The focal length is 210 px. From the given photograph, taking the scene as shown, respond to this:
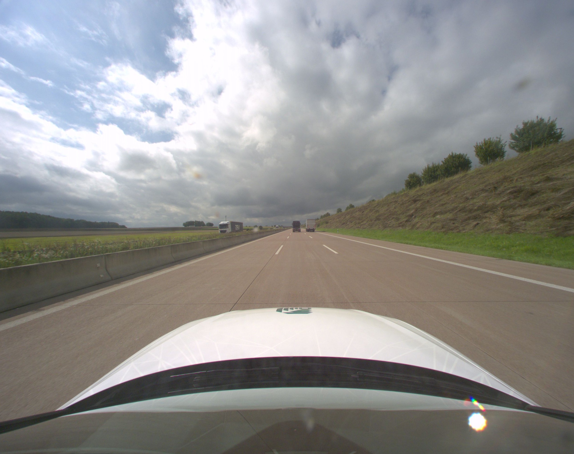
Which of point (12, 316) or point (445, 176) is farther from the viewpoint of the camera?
point (445, 176)

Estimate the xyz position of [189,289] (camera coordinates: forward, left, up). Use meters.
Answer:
(5.44, 2.56, -1.59)

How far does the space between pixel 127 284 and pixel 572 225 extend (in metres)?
20.3

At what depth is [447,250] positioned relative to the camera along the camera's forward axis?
12.6 meters

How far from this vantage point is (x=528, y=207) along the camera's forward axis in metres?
15.4

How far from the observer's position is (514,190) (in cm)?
1815

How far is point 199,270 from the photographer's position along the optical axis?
7.70 meters

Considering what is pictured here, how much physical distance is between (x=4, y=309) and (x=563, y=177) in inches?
1122

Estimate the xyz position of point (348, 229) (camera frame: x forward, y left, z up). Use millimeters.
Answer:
(54517, -14636, -1062)

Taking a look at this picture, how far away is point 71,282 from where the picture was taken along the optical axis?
5550 mm

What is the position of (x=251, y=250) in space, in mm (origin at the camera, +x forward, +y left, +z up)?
(14665, 2669, -1654)

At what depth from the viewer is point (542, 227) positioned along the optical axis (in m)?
12.8

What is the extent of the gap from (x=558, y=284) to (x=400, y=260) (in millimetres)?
4476

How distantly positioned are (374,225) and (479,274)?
119 ft

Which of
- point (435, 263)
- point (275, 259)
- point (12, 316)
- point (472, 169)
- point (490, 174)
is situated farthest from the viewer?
point (472, 169)

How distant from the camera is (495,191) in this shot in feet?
67.2

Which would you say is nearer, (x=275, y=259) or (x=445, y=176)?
(x=275, y=259)

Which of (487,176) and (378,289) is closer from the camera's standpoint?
(378,289)

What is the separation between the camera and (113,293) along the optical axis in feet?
17.2

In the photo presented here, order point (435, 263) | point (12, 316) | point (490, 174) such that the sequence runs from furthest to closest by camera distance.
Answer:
point (490, 174), point (435, 263), point (12, 316)

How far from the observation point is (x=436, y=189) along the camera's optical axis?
34.6 metres

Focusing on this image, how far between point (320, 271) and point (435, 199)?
3075 centimetres

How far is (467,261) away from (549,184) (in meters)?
14.9
